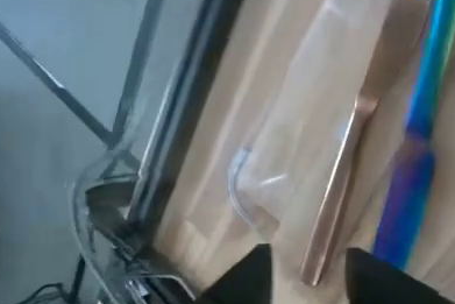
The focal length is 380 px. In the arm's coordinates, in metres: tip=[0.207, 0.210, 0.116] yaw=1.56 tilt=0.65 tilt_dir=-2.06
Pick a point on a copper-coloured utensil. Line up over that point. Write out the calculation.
Copper-coloured utensil: at (347, 170)
Spot straight below the gripper: (407, 220)
Offset right in the image ~ -0.035 m
Offset up in the image ~ 0.026 m
Image right, in the arm's axes = (cos(yaw), sin(yaw)) = (cos(1.56), sin(1.56)) = (0.011, 1.000)
Image up, in the arm's axes = (-sin(yaw), cos(yaw)) = (-1.000, 0.011)
Move = offset right * image right + offset up * image up = -0.035 * (0.011, 1.000) + 0.026 * (-1.000, 0.011) = (-0.026, -0.035) m
Target = tip + move = (0.207, 0.210) + (-0.026, -0.035) = (0.181, 0.175) m
Distance to move = sqrt((-0.026)**2 + (-0.035)**2) = 0.044 m
Lined up to begin with (within 0.02 m)? 0.044 >= 0.02, so no
